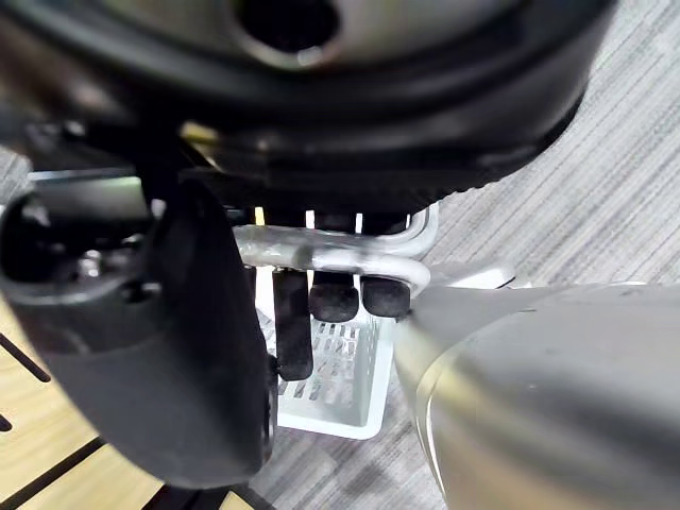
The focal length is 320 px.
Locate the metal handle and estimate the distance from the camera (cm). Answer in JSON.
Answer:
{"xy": [319, 253], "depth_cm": 9.3}

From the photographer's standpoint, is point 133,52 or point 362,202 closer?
point 133,52

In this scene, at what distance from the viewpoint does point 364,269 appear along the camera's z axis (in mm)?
95

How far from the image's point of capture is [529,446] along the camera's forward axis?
61 millimetres

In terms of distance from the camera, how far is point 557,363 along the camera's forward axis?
71mm

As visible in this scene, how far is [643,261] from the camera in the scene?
592 mm

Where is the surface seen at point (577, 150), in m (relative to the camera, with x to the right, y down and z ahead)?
(0.421, -0.199, 0.581)

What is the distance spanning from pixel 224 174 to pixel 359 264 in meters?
0.048

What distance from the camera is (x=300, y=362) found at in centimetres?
12.2

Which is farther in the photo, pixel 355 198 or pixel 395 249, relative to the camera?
pixel 395 249

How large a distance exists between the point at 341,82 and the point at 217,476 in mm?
80

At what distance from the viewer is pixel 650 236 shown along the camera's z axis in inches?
23.06

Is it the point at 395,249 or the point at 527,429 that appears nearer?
the point at 527,429

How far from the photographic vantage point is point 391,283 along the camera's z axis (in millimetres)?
100

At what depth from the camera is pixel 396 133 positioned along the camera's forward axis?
0.049 meters

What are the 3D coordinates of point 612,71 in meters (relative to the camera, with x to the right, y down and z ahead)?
(0.475, -0.335, 0.562)

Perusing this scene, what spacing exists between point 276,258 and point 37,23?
6.6cm

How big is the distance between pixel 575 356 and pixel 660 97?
771mm
